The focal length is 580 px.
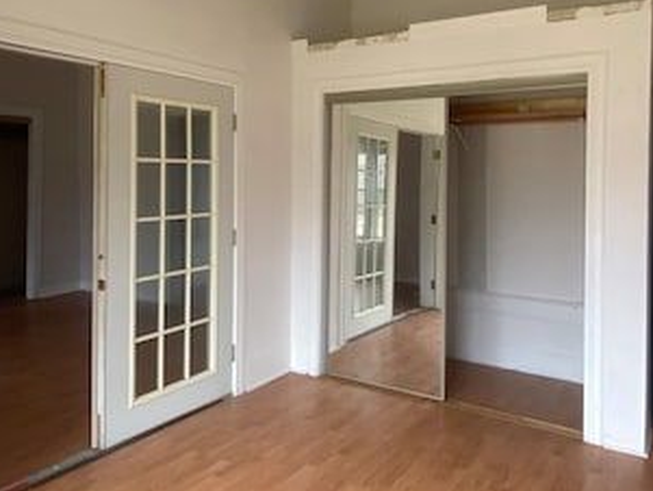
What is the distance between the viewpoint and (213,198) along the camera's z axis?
3801 mm

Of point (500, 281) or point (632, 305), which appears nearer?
point (632, 305)

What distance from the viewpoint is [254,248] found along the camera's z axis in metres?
4.15

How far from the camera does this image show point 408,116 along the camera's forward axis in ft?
13.4

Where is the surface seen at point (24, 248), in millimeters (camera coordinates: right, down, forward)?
(-3751, -12, 7706)

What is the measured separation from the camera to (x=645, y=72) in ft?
9.45

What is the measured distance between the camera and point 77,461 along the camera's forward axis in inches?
127

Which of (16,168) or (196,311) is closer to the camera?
(196,311)

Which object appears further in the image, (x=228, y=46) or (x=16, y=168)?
(x=16, y=168)

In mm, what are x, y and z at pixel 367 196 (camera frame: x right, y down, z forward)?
(337, -399, 4510)

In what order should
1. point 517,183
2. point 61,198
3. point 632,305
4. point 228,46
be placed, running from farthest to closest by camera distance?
point 61,198
point 517,183
point 228,46
point 632,305

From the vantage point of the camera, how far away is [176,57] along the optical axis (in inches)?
134

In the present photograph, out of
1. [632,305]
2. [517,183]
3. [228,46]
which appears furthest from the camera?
[517,183]

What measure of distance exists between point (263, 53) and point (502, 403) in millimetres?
2897

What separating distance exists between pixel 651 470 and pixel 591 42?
7.54ft

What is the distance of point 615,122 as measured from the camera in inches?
118

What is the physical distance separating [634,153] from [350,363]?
101 inches

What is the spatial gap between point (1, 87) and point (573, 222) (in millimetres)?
6051

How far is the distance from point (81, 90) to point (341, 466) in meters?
6.07

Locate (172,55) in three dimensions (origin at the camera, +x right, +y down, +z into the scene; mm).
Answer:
(-888, -1122, 3377)

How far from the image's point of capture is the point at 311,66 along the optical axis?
13.7 feet

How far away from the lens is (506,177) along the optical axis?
4441 millimetres

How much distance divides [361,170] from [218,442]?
7.01ft
